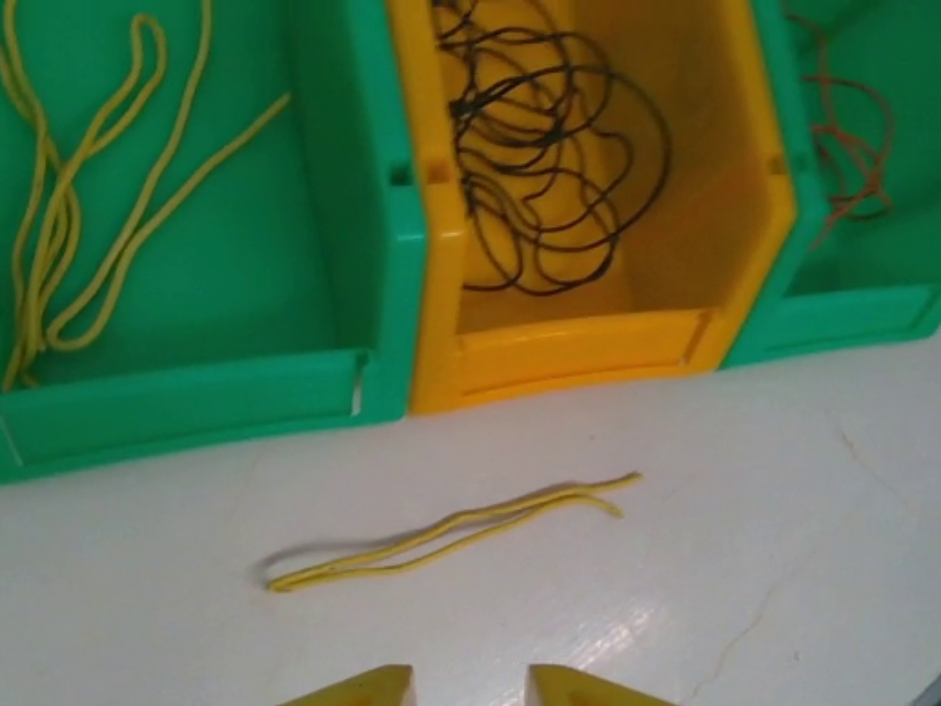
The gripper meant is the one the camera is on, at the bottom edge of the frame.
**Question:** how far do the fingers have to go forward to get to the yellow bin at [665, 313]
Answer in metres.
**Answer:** 0.166m

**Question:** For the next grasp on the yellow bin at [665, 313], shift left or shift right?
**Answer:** right

